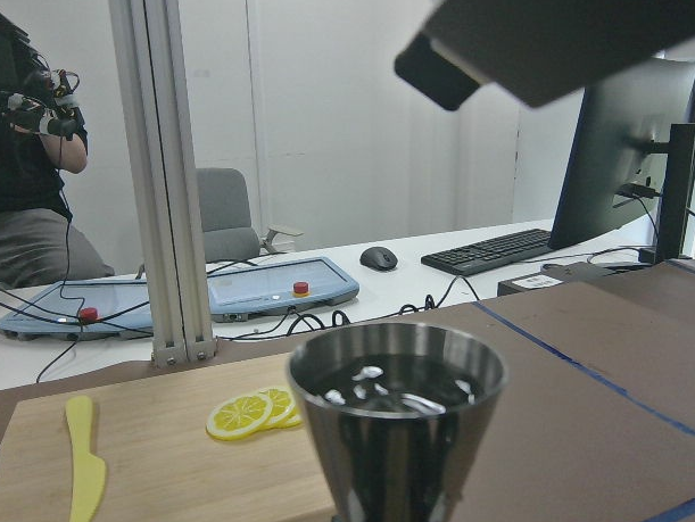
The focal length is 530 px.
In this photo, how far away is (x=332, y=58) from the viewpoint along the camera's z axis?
8.290ft

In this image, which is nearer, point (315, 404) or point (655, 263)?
point (315, 404)

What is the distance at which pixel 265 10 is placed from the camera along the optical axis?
7.698ft

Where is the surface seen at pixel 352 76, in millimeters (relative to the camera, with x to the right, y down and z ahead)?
(22, -902, 2592)

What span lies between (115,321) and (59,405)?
0.430m

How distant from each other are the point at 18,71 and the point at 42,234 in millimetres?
439

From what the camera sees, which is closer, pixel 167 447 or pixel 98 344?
pixel 167 447

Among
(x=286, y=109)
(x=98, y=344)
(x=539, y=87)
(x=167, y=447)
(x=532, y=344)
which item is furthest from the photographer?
(x=286, y=109)

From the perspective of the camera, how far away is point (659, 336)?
655mm

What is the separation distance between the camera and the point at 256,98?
2436 millimetres

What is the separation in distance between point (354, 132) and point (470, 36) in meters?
2.627

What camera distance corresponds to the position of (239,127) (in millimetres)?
2449

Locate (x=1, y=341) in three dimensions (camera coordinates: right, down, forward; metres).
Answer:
(-0.592, 0.138, 0.905)

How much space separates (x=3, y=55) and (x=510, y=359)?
1.021 metres

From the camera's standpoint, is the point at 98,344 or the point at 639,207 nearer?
the point at 98,344

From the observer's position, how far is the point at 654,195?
1.037m

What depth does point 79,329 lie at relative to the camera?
88.6 cm

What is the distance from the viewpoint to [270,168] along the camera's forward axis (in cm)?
256.3

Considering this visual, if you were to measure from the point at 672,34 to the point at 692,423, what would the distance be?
49.4 centimetres

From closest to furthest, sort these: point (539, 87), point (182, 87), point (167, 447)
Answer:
1. point (539, 87)
2. point (167, 447)
3. point (182, 87)

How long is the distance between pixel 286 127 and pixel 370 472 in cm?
254.3

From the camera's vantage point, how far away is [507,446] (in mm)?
456

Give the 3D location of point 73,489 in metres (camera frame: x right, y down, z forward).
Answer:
(-0.200, 0.167, 0.385)
